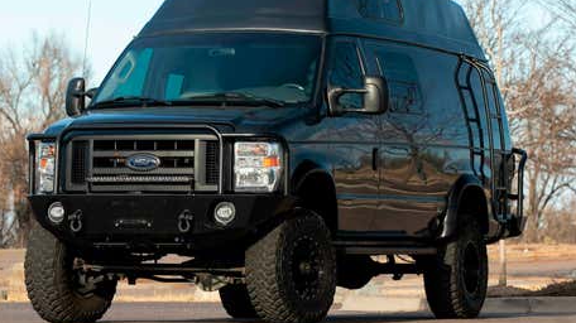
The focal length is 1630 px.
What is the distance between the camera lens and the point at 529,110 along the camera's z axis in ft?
124

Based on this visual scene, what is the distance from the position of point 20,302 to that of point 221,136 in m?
10.4

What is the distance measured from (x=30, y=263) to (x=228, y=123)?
221 centimetres

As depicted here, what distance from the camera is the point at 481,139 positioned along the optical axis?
54.2ft

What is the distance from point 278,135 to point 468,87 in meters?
4.36

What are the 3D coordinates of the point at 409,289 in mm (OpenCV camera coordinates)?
(1950, 2051, 26158)

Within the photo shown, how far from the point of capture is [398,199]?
14.6 metres

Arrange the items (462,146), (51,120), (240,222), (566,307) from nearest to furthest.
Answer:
(240,222) < (462,146) < (566,307) < (51,120)

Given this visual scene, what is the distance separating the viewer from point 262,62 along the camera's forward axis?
13792 mm

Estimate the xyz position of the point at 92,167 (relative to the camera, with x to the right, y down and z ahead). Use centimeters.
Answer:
(-154, 4, 1285)

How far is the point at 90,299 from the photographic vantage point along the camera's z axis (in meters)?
13.8

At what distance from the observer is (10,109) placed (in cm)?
7009

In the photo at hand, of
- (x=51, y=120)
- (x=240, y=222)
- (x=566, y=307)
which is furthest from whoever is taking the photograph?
(x=51, y=120)

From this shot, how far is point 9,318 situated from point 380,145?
156 inches

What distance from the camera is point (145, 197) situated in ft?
41.2

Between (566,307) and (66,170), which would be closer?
(66,170)

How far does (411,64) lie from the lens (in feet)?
50.0

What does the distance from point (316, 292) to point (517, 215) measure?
5.12 meters

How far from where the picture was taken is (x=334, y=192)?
13.5 metres

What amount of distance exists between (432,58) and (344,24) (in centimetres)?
183

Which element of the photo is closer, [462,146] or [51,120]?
[462,146]

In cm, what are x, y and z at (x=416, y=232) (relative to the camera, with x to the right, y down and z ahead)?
(117, 65, 1493)

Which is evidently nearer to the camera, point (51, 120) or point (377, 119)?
point (377, 119)
